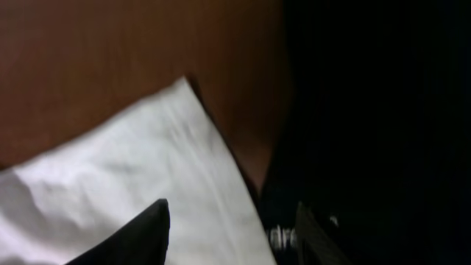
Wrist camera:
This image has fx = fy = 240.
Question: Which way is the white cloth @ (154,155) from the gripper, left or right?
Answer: Left.

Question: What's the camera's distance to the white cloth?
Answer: Roughly 15.5 centimetres.

